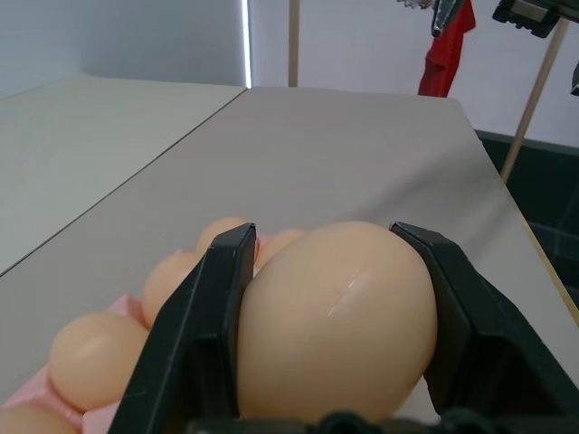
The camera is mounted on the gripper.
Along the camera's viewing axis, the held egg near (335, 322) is 0.063 m out.
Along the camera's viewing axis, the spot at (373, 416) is 0.065 m out.
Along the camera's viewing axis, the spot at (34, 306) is 0.219 m out.
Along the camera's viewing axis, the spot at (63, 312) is 0.215 m out.
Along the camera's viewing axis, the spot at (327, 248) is 0.073 m out.
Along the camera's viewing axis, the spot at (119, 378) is 0.143 m out.
